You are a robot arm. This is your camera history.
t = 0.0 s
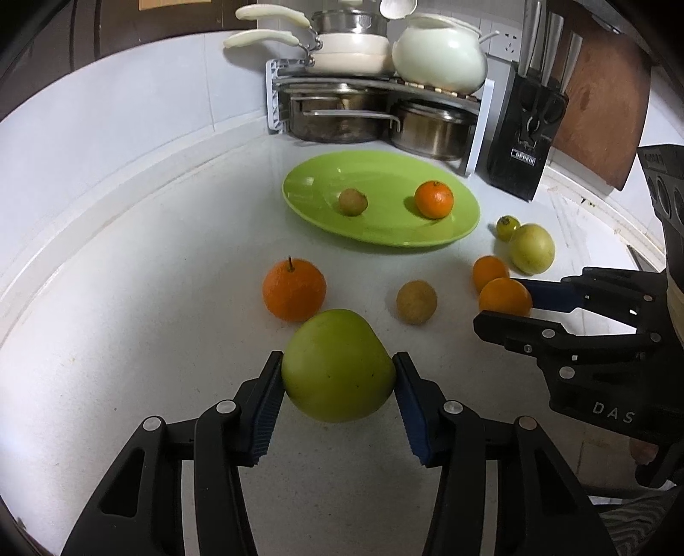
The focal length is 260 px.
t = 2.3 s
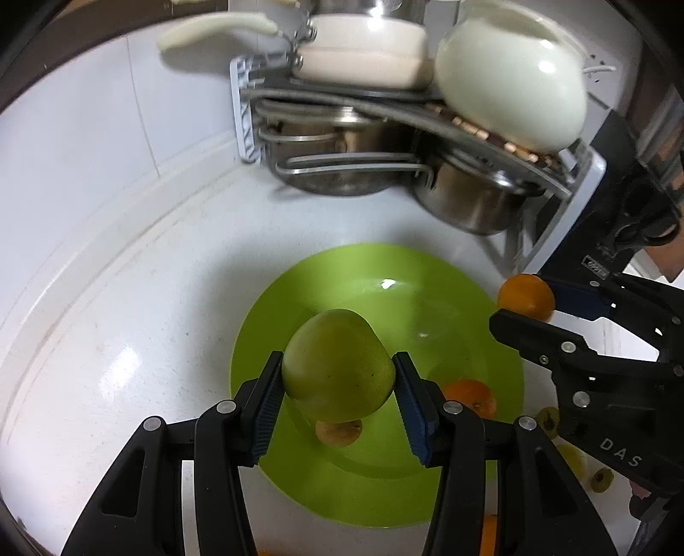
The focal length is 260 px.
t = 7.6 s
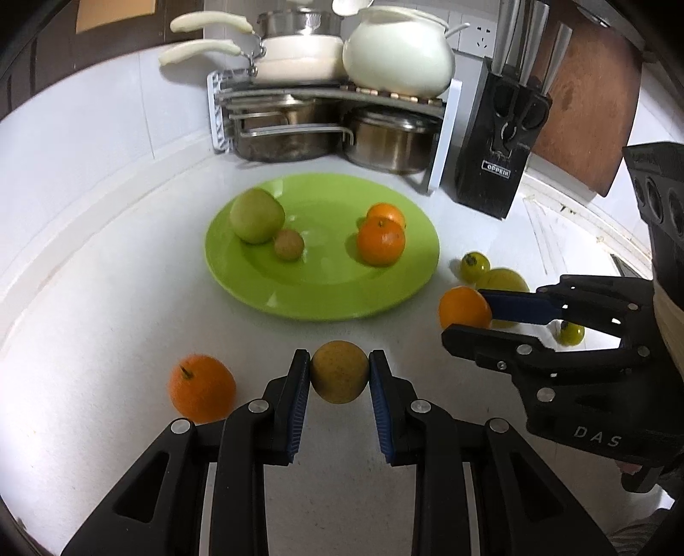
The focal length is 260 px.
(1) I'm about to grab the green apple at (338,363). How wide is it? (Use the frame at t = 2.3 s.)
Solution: It measures about 4.1 cm.
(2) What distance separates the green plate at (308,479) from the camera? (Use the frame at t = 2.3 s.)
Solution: Roughly 12.6 cm.
